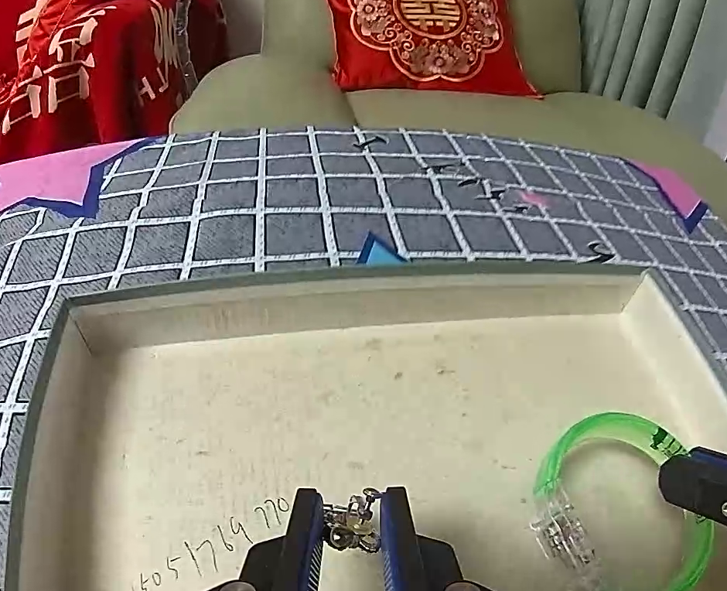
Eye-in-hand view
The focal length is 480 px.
Can you measure the spot at pixel (63,341) to the tray at (642,308) in millimetres?
282 mm
What depth does the camera see the tray at (642,308) at in millimetres?
233 mm
quick q: the spot at pixel (40,401) farther from cam than the spot at pixel (301,565)?
yes
Is the spot at pixel (206,449) located more distant from the camera compared to the spot at pixel (581,105)?
no
Give me the range from the camera to the spot at pixel (644,490). In millimetres, please.
166 mm
How far back from the lens is the spot at pixel (585,447) in millimetres?
180 mm
From where this photo was taken, how far away is the spot at pixel (63,341) in millimetres?
163 mm
distance from the spot at pixel (40,401) to the spot at pixel (301,565) in millimetres?
121 mm
